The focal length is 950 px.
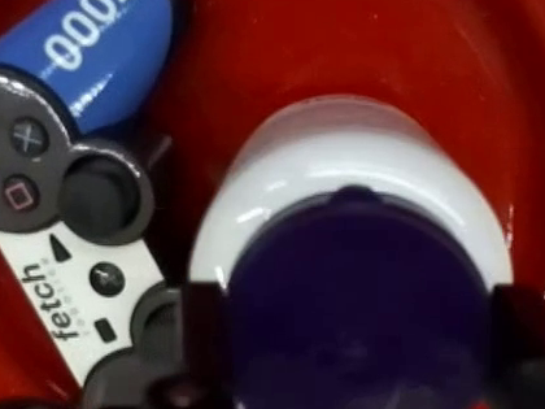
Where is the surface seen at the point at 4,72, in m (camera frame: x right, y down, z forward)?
(-0.069, -0.034, 0.240)

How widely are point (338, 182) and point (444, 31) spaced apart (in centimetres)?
11.3

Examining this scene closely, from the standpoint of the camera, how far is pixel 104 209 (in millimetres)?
247

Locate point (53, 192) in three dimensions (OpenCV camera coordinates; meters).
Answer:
(-0.059, -0.003, 0.253)

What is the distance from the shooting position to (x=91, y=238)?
254mm

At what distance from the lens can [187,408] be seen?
0.119 metres

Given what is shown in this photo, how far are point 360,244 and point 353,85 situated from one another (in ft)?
0.419

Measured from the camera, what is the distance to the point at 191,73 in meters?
0.284

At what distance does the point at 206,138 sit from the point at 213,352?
6.15 inches

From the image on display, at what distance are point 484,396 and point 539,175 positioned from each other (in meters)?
0.126

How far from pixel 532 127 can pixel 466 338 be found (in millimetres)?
134

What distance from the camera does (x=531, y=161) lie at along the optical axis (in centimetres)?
28.3

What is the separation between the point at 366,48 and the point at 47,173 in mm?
98

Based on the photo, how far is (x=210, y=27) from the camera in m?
0.279

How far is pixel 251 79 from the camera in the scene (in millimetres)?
283

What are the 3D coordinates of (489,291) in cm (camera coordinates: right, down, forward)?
(3.9, 1.6, 17.4)

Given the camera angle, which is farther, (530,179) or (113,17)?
(530,179)

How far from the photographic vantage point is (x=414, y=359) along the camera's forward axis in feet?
0.528

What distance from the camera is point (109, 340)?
270mm
